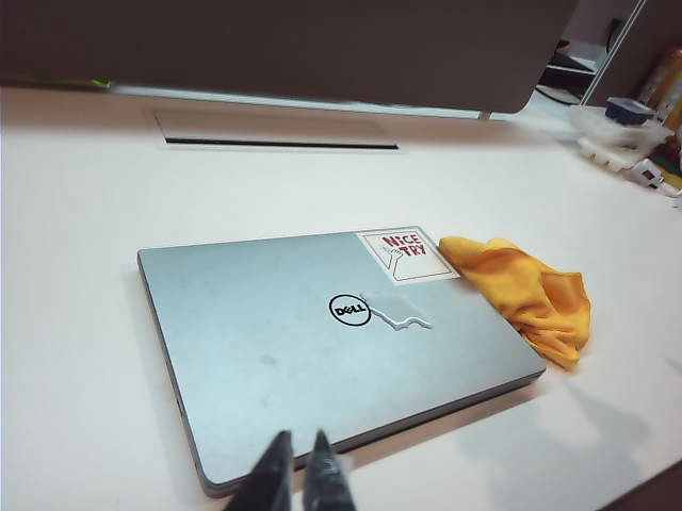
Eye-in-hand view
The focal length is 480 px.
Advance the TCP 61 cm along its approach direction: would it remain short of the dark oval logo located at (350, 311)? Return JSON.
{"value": false}

